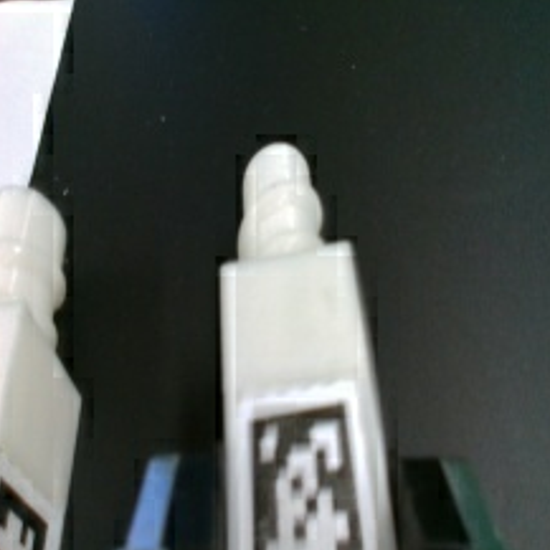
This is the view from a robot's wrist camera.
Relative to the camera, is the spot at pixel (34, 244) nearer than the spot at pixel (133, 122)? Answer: Yes
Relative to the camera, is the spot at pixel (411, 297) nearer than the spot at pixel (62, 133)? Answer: Yes
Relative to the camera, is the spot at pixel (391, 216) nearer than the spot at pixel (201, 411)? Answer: No
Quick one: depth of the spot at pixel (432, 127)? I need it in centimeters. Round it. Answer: The spot at pixel (432, 127) sits about 14 cm away.
